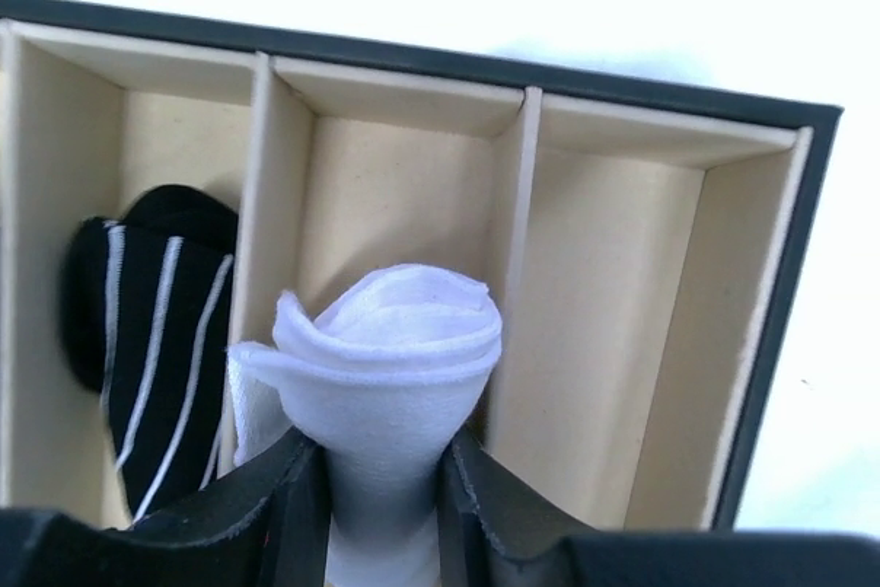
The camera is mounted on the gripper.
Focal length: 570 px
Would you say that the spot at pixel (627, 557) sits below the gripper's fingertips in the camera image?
yes
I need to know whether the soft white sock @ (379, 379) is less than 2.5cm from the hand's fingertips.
no
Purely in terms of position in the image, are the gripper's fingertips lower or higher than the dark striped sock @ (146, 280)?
lower
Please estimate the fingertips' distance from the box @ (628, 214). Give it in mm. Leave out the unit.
92
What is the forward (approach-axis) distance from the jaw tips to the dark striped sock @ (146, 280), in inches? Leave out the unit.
0.9
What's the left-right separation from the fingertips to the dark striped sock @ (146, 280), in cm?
left by 6.0
